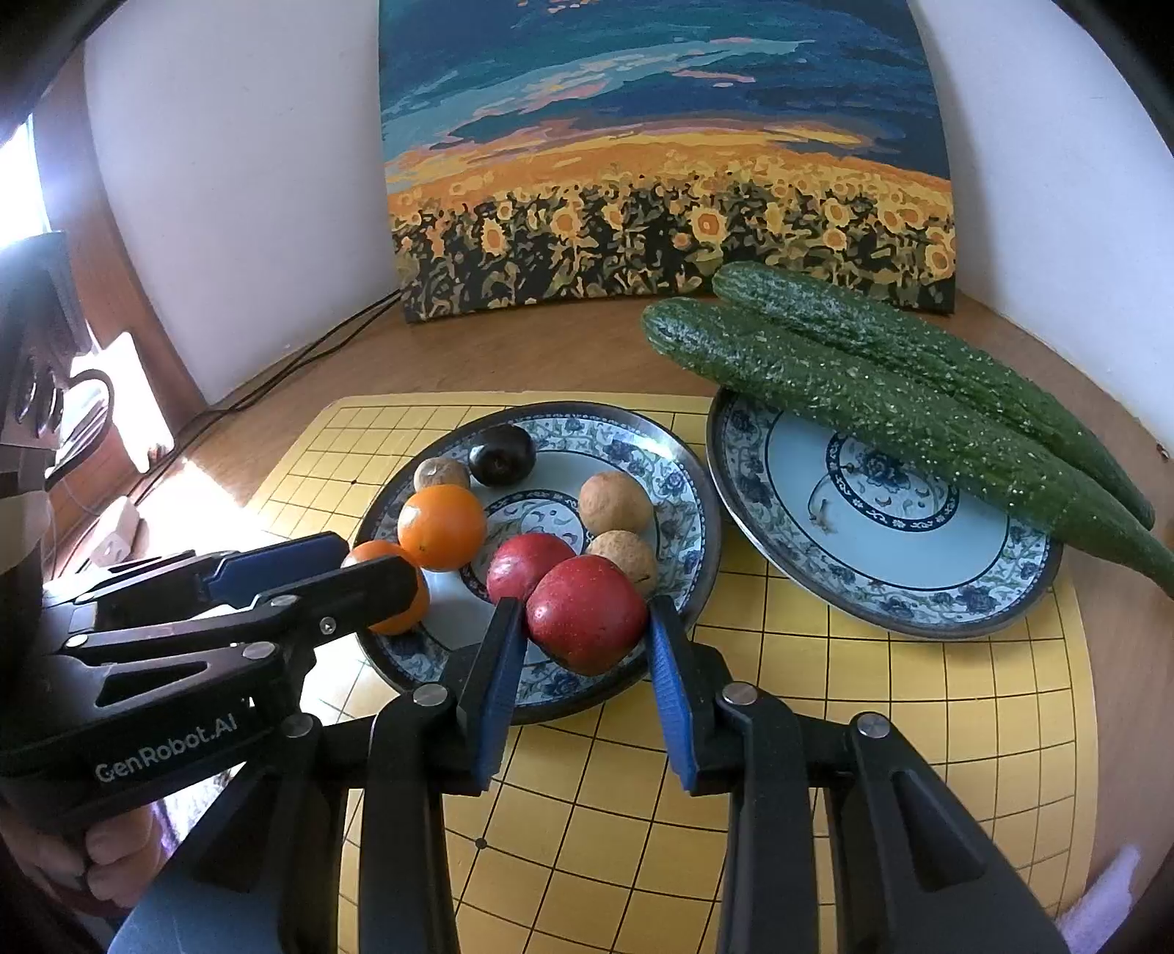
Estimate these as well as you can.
> Grasp planning: width of the red fruit located at x=585, y=614?
Options: 0.028 m | 0.046 m | 0.017 m | 0.010 m
0.028 m
> I need the actual distance from the blue-patterned plate located at x=910, y=555 to the sunflower painting located at x=585, y=147, not the on-screen one.
Options: 0.345 m | 0.620 m
0.345 m
> When you look at this photo, can you tell me which of the two, the red fruit located at x=585, y=614 or the blue-patterned plate located at x=910, y=555, is positioned farther away from the camera that took it?
Options: the red fruit | the blue-patterned plate
the blue-patterned plate
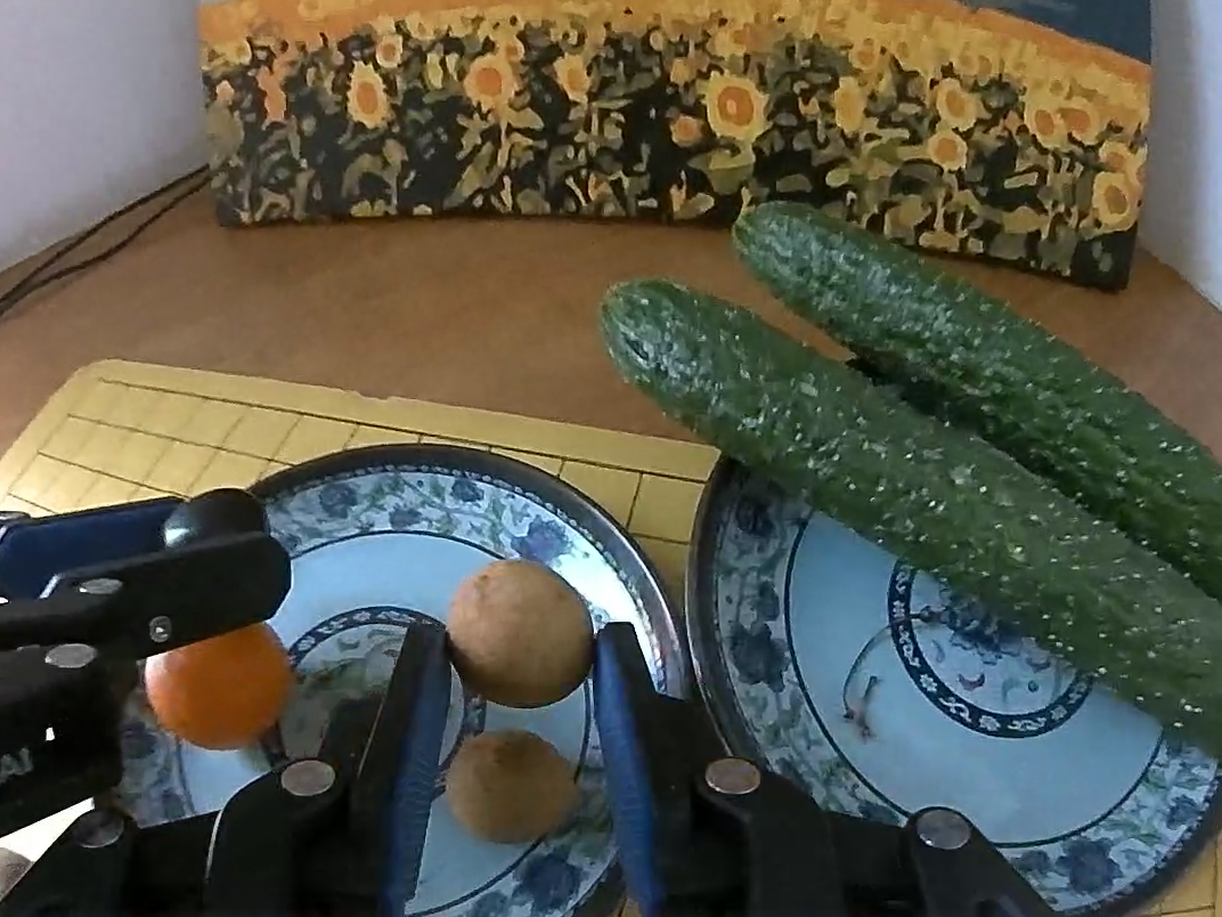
> Grasp planning: width of the brown round fruit located at x=520, y=632?
0.024 m
> I need the actual distance from the fruit plate located at x=381, y=528 to the brown round fruit located at x=520, y=632, not the on-screen one.
Options: 0.044 m | 0.091 m | 0.392 m | 0.189 m
0.091 m
> When you look at this photo, can you tell me which of the two, the brown round fruit located at x=520, y=632 or the fruit plate located at x=381, y=528, is positioned farther away from the camera that took it?
Options: the fruit plate | the brown round fruit
the fruit plate
